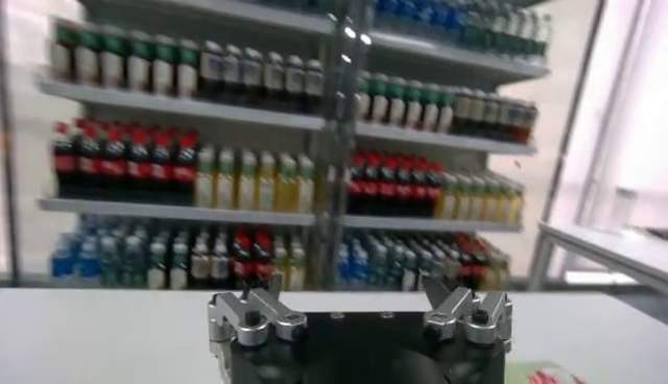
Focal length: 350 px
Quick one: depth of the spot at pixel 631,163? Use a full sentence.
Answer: The spot at pixel 631,163 is at a depth of 255.7 centimeters.
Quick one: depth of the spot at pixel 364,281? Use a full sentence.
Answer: The spot at pixel 364,281 is at a depth of 143.6 centimeters.
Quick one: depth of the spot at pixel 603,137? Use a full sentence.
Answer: The spot at pixel 603,137 is at a depth of 245.0 centimeters.
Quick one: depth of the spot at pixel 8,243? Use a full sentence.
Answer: The spot at pixel 8,243 is at a depth of 100.5 centimeters.
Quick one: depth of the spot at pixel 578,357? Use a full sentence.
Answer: The spot at pixel 578,357 is at a depth of 52.9 centimeters.
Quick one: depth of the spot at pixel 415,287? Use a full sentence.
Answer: The spot at pixel 415,287 is at a depth of 148.9 centimeters.
